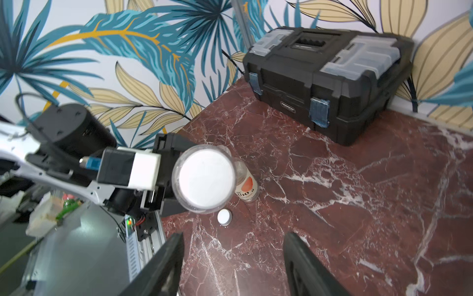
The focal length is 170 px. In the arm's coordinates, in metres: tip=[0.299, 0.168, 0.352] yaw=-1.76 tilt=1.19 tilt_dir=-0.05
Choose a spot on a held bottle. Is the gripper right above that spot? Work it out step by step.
Held bottle: pixel (202, 209)
Going straight down, the gripper lands at: (286, 281)
Offset right in the picture ≈ -0.022 m
Offset up in the picture ≈ 0.019 m
Picture right, in the arm's axes = (cos(yaw), sin(yaw)) = (cos(-1.76), sin(-1.76)) = (-0.188, -0.982)
Picture up, in the arm's axes = (-sin(yaw), cos(yaw)) = (0.982, -0.188)
Move = offset right × picture right + offset up × picture up = -0.022 × (-0.188, -0.982) + 0.019 × (0.982, -0.188) = (0.023, 0.018) m
Goal = tip + move = (0.299, 0.168) + (0.023, 0.018) = (0.322, 0.186) m
Length of the move = √(0.023² + 0.018²) = 0.029 m
Lined up (within 0.02 m)? 0.029 ≥ 0.02, so no
